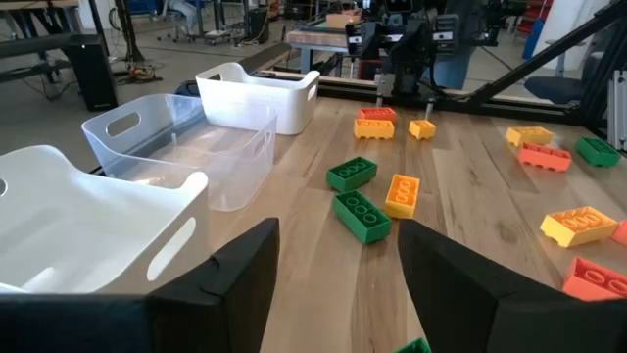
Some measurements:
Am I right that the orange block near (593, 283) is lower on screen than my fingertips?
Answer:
yes
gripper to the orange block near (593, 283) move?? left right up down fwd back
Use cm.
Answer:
22.0 centimetres right, then 11.5 centimetres down, then 12.0 centimetres forward
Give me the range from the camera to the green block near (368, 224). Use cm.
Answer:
31.7 centimetres
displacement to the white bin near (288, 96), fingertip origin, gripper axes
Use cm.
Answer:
5.5 centimetres left, then 0.7 centimetres up, then 41.9 centimetres forward
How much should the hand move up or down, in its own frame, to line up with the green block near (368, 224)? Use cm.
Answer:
9.4 centimetres down
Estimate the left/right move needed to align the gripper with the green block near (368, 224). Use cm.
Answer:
4.2 centimetres right
